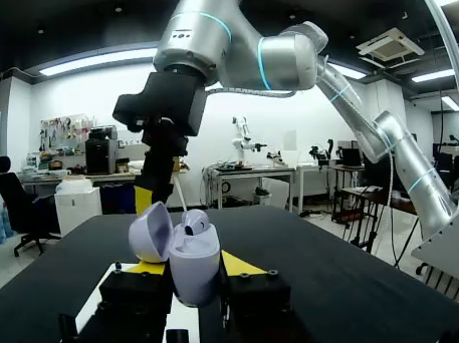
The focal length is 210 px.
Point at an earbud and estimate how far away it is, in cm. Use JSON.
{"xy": [196, 222], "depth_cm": 11.0}
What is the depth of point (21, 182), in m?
2.331
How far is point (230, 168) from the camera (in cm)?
239.5
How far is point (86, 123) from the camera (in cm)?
295.2
